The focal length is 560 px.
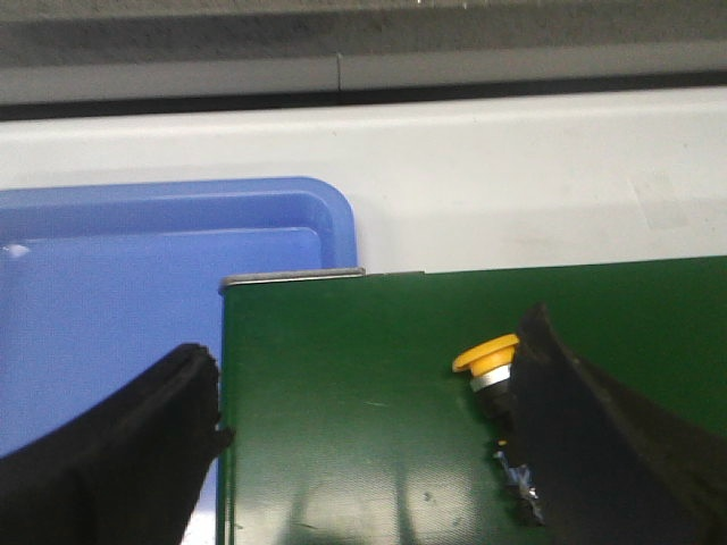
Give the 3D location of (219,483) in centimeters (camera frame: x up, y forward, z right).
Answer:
(-10.8, 25.6, -6.6)

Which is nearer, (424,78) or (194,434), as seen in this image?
(194,434)

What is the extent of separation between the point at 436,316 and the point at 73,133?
1.015 feet

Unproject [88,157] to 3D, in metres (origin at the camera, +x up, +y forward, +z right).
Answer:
(0.066, 0.411, -0.203)

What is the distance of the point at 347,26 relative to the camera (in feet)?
1.20

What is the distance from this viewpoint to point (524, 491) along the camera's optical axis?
0.25 meters

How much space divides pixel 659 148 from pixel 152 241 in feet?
1.25

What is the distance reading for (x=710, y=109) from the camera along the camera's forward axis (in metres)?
0.45

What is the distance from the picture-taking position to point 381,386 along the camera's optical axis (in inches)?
10.90

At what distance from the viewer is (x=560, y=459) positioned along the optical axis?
0.314ft

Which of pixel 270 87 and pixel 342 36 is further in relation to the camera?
pixel 270 87

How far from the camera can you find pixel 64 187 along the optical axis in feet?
1.18

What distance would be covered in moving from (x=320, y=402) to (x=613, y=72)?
33.9cm

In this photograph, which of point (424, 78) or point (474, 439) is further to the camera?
point (424, 78)

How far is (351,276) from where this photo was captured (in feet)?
1.00

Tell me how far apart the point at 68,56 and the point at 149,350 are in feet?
0.66

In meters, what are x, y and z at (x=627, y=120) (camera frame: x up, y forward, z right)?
(0.100, 0.443, 0.207)

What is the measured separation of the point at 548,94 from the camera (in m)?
0.46

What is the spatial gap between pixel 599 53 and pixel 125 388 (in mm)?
413

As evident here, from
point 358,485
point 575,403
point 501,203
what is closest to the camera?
point 575,403

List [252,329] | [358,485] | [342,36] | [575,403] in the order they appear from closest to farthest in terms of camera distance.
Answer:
[575,403] < [358,485] < [252,329] < [342,36]

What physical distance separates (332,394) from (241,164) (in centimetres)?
20.8

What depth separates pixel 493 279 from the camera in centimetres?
30.5
